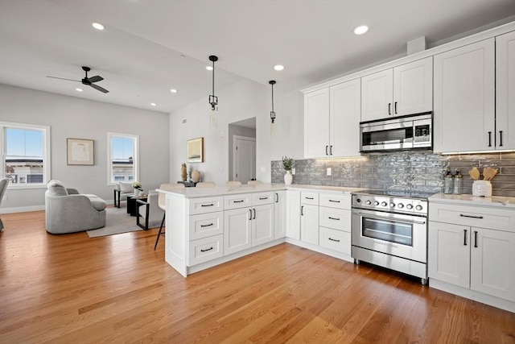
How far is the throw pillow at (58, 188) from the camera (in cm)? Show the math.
Edges: (47, 191), (67, 191)
Actual size ≈ 38.2 cm
Size in the image = 67 - 47 = 20 px
Focal length ≈ 230 px
Depth = focal length × actual size / size in the image = 230 × 38.2 / 20 = 439.3 cm
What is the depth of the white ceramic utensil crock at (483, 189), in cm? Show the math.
Edges: (472, 188), (492, 188)
Actual size ≈ 20.5 cm
Size in the image = 492 - 472 = 20 px
Depth = focal length × actual size / size in the image = 230 × 20.5 / 20 = 235.8 cm
